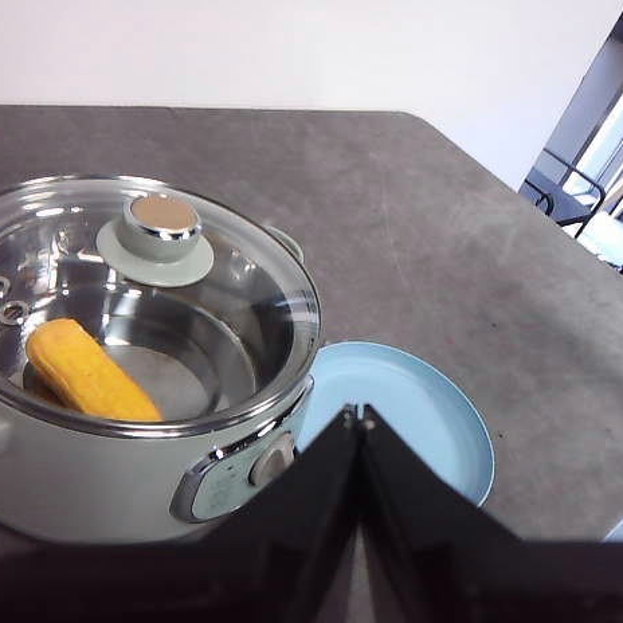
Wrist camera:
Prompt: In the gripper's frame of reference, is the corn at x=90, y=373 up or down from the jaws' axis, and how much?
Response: down by 110 mm

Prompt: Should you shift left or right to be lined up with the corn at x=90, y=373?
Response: left

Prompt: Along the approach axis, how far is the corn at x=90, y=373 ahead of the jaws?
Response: roughly 237 mm

